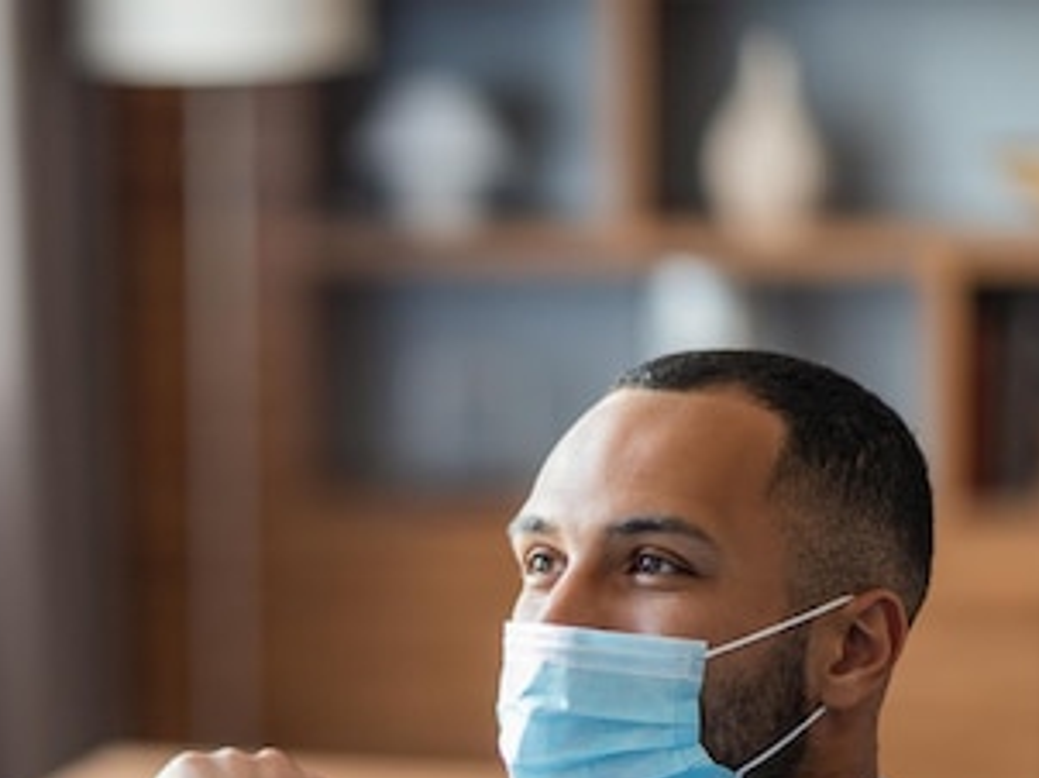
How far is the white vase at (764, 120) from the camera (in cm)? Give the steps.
Edge pixels: (744, 34), (801, 233)
True size ≈ 31.4 cm
Size in pixels = √((801 - 744)² + (233 - 34)²) = 207 px
Focal length ≈ 3430 px
Distance = focal length · true size / size in pixels = 3430 · 31.4 / 207 = 520.3 cm
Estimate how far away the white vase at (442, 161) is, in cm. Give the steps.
Edge pixels: (432, 70), (432, 233)
True size ≈ 25.7 cm
Size in pixels = 233 - 70 = 163 px
Distance = focal length · true size / size in pixels = 3430 · 25.7 / 163 = 540.8 cm
